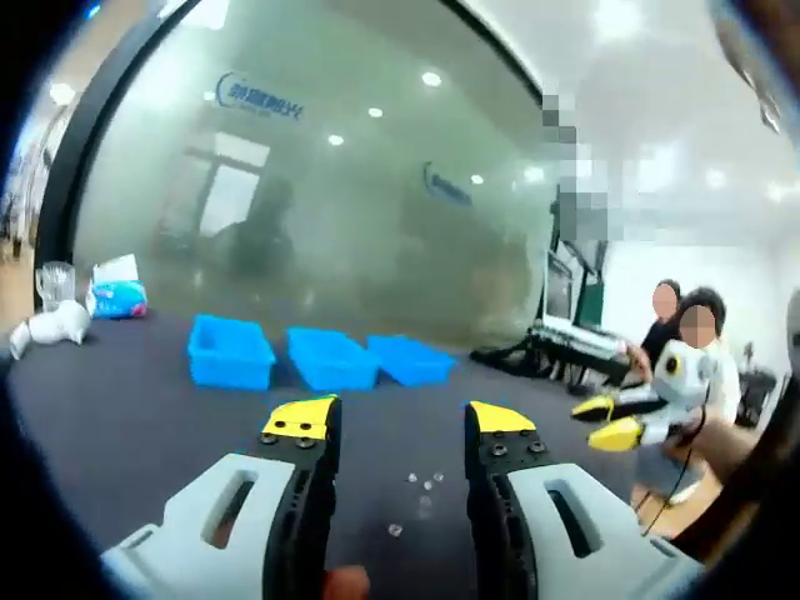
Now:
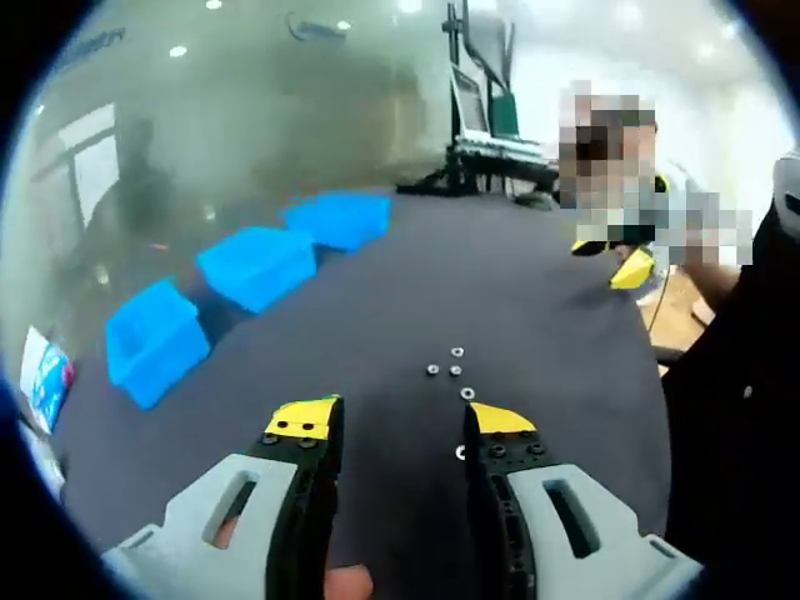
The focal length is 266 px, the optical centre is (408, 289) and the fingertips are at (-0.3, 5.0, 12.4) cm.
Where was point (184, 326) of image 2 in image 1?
[261, 362]
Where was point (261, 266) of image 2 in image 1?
[332, 361]
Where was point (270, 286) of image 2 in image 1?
[331, 379]
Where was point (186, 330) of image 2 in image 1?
[261, 366]
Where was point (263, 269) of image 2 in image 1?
[332, 364]
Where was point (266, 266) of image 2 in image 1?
[336, 363]
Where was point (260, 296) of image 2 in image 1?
[322, 381]
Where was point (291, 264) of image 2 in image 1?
[355, 372]
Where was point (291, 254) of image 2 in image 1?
[359, 365]
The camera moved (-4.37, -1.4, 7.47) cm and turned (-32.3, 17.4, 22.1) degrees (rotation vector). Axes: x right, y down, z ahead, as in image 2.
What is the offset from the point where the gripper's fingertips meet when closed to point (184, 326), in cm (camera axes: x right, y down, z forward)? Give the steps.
Match in image 1: (261, 362)
Lens distortion: too large to triangulate
Estimated depth ≈ 17.9 cm
Right of the camera ≈ -20.7 cm
Down from the camera ≈ 3.5 cm
Offset = (right, down, depth) - fingertips = (-20.7, 3.5, 17.9) - (-0.3, 5.0, 12.4) = (-20.4, -1.5, 5.5) cm
If I closed now, would that point be between the fingertips? no
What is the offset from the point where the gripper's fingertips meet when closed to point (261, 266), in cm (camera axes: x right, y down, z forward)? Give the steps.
Match in image 1: (332, 361)
Lens distortion: too large to triangulate
Estimated depth ≈ 26.1 cm
Right of the camera ≈ -16.1 cm
Down from the camera ≈ -2.5 cm
Offset = (right, down, depth) - fingertips = (-16.1, -2.5, 26.1) - (-0.3, 5.0, 12.4) = (-15.8, -7.5, 13.7) cm
If I closed now, would that point be between the fingertips? no
